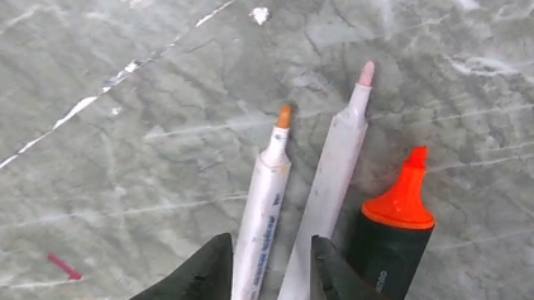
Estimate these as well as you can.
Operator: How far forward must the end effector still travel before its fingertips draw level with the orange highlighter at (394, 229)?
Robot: Roughly 0.8 inches
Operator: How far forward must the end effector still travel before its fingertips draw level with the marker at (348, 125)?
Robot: Roughly 1.7 inches
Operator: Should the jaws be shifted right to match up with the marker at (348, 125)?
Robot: Yes
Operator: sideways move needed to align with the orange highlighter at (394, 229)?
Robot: 1.7 inches right
